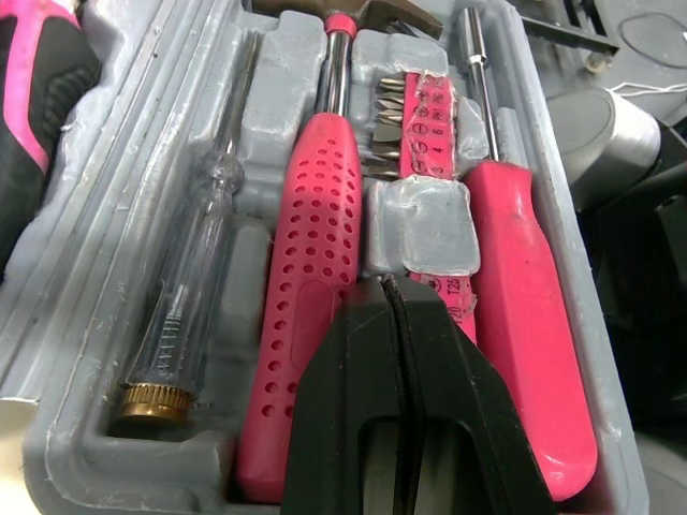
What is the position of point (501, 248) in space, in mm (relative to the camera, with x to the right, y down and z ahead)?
(41, -2, 111)

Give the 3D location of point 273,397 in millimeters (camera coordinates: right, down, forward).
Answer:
(-14, 27, 81)

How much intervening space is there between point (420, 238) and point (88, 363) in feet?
0.26

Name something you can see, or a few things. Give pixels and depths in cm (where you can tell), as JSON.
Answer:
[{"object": "clear-handled tester", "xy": [188, 302]}, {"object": "hammer", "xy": [323, 215], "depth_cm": 10.5}, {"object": "pink screwdriver", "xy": [526, 291], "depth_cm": 10.4}]

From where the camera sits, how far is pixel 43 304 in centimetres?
8.1

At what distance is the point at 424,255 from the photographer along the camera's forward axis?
0.11 meters

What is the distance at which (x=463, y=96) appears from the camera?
6.15 inches

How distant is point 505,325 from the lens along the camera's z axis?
100 mm

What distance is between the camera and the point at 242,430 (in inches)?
3.23

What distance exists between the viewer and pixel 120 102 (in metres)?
0.11

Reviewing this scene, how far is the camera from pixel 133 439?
76 millimetres

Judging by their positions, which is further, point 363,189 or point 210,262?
point 363,189

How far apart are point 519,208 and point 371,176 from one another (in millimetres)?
43

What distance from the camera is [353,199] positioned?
112 mm

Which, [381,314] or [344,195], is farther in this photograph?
[344,195]

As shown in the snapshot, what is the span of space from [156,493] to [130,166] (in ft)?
0.23

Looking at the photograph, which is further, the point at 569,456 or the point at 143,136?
the point at 143,136

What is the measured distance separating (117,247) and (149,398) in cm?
3.3
